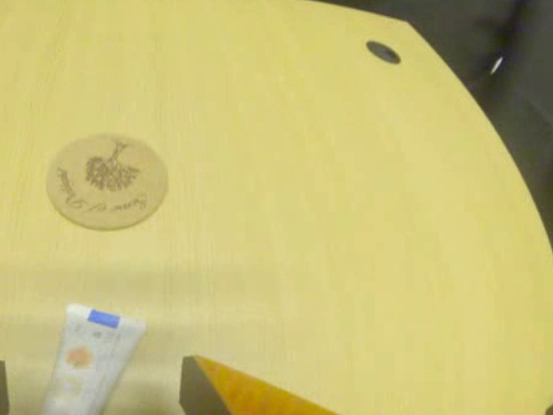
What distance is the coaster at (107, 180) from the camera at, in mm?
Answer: 286 millimeters or so.
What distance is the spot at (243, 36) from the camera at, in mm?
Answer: 474 millimeters or so.
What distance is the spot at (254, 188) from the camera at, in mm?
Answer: 328 millimeters or so.
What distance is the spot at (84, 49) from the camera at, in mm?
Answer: 378 millimeters or so.
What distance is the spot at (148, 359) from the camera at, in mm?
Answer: 223 millimeters or so.
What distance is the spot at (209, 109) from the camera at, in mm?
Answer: 371 millimeters or so.
